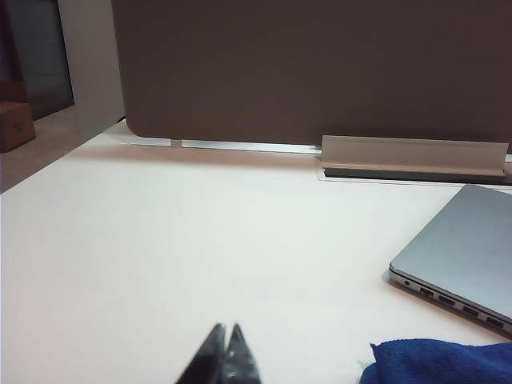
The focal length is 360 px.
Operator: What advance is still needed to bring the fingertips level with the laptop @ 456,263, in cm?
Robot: 25.1cm
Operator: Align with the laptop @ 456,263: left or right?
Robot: right
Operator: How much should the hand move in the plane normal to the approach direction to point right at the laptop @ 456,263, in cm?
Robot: right: 21.9cm; down: 18.3cm
